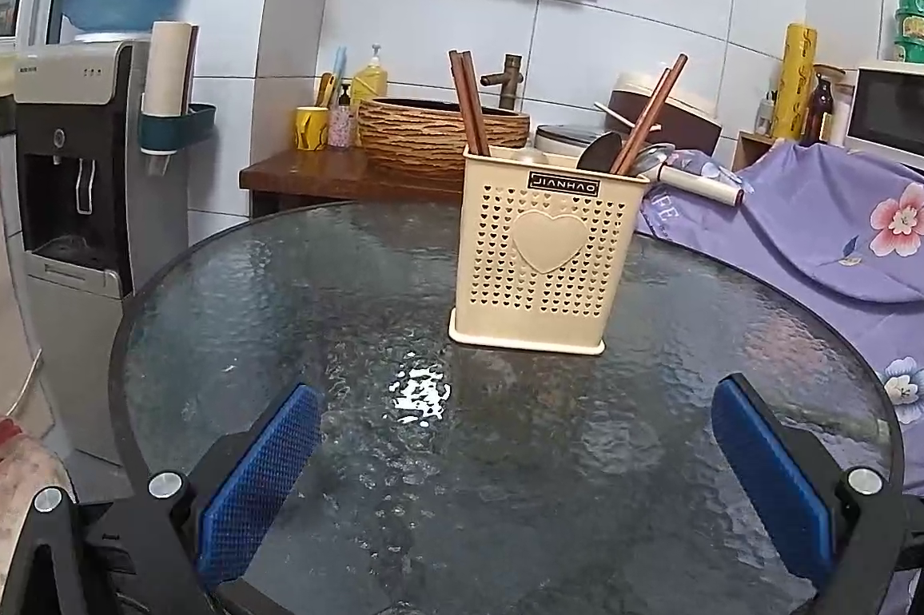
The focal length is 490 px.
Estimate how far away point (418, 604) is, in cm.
17.0
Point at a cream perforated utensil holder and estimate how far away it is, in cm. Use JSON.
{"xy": [548, 251], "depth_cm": 38.1}
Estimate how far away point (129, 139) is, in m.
0.651
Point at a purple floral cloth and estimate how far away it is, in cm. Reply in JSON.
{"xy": [902, 255], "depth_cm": 70.7}
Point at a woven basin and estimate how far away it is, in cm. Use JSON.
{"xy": [431, 127], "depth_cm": 91.6}
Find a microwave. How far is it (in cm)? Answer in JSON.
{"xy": [918, 111], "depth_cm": 80.0}
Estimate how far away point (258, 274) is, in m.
0.459
